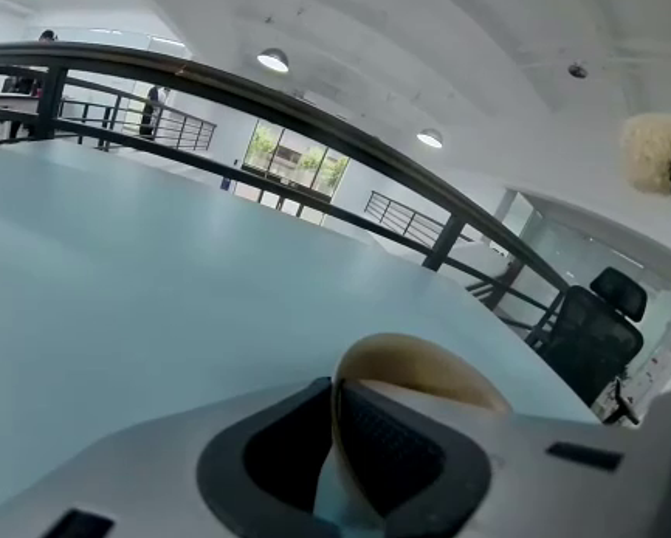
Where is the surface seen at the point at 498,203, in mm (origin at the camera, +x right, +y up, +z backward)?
(3262, 1299, -4076)

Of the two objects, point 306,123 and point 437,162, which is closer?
point 306,123

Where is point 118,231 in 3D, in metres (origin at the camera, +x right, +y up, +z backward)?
(-0.263, 0.045, -0.222)

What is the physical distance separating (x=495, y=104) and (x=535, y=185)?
1770 mm

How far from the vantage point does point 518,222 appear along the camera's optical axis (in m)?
4.603

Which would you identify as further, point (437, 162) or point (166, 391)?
point (437, 162)

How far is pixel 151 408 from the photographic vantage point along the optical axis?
106mm

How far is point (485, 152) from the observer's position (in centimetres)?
431.7

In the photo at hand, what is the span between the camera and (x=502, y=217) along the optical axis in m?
4.115

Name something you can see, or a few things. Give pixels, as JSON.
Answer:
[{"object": "brown bowl", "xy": [437, 368]}]

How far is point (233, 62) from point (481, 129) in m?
6.467

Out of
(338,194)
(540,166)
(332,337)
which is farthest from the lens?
(338,194)

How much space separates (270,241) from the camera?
392mm

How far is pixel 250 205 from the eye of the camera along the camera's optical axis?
507 mm

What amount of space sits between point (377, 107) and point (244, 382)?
283.03 inches

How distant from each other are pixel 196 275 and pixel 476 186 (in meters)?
5.727

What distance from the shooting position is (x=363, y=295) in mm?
373

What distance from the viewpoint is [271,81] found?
5.216 metres
